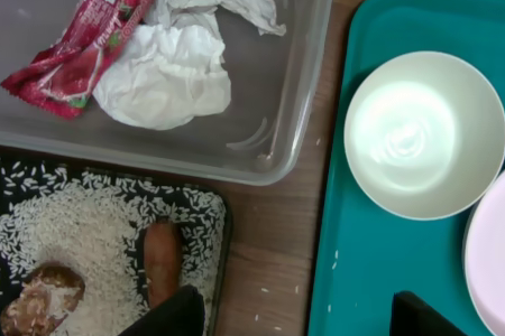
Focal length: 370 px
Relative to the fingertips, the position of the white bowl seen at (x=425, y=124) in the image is higher.
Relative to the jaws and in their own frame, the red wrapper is 7 inches left, 1 inch up and 7 inches forward.
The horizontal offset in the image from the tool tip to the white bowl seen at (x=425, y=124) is 4 inches right.
